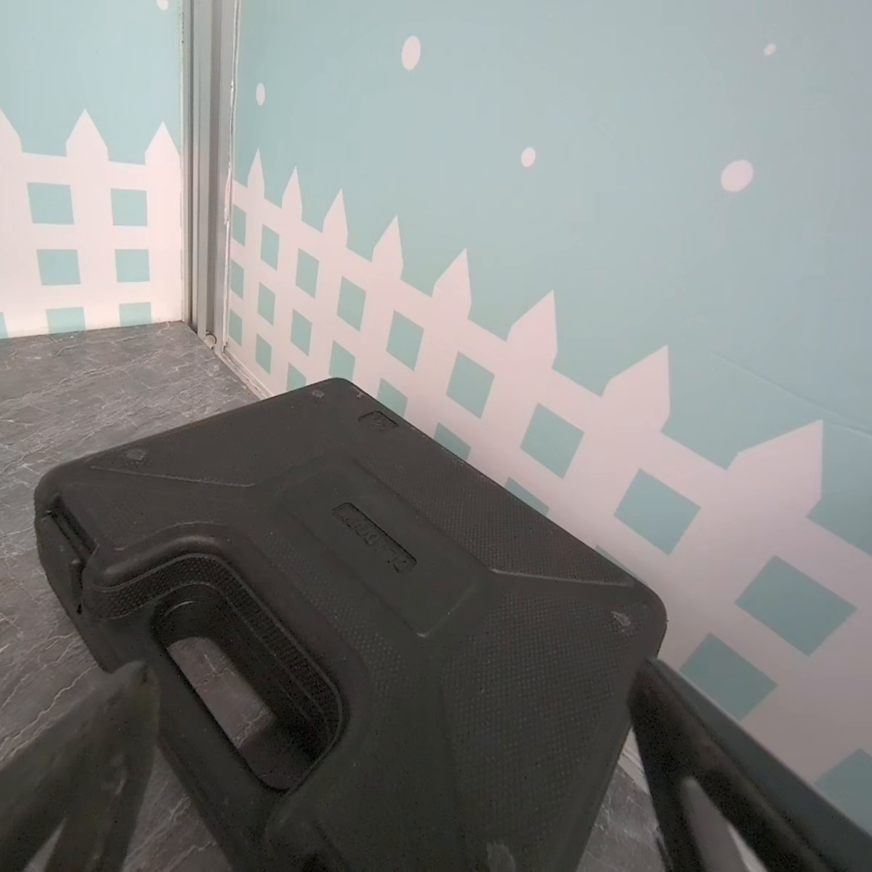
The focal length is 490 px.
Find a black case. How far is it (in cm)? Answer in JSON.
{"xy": [438, 640], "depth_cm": 18.0}
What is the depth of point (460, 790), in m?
0.142
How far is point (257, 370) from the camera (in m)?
0.507
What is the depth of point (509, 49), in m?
0.256
